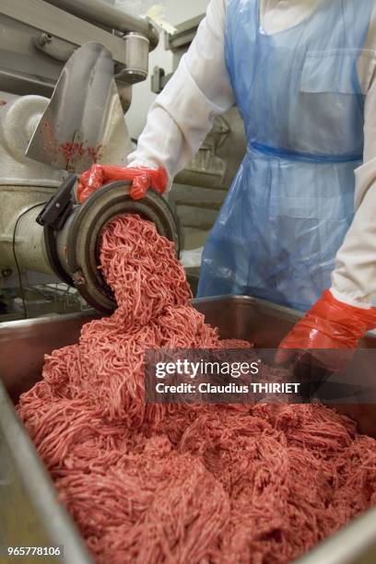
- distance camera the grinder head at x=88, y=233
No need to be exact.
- 88 centimeters
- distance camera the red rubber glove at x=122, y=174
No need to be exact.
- 96 centimeters
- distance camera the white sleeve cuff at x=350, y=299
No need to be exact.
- 93 centimeters
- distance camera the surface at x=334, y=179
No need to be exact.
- 114 centimeters
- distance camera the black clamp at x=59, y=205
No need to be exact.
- 90 centimeters
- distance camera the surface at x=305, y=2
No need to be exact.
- 105 centimeters
